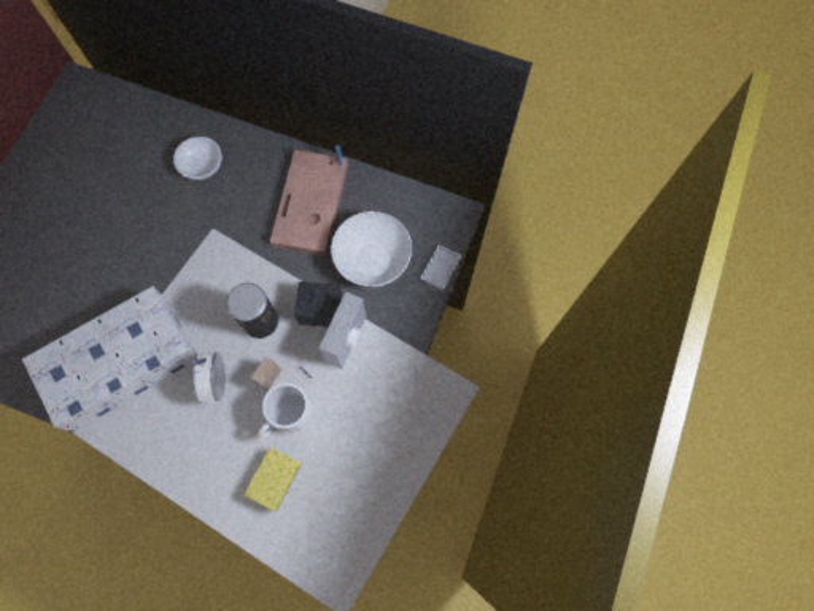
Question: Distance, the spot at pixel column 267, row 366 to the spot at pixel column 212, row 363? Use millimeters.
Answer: 91 millimeters.

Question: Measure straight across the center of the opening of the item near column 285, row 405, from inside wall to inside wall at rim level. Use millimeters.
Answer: 66 millimeters.

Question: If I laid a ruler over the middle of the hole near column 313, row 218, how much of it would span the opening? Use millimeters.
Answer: 24 millimeters.

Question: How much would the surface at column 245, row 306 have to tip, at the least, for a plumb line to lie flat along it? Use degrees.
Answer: 90°.

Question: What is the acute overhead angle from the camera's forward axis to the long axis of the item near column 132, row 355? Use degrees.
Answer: 56°.

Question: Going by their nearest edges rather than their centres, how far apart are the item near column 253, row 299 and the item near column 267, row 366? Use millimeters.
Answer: 48 millimeters.

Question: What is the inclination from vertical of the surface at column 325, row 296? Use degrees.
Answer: 90°.

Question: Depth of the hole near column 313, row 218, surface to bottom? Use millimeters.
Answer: 14 millimeters.

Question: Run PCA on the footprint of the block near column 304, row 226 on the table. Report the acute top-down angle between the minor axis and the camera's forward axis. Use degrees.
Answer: 80°.

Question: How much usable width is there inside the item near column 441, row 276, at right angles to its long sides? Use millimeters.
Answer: 42 millimeters.

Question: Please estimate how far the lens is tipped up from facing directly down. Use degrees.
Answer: 18°.

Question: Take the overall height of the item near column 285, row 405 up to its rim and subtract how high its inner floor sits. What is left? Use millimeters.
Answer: 70 millimeters.

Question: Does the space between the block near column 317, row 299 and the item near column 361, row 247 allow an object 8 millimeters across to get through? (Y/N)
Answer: Y.

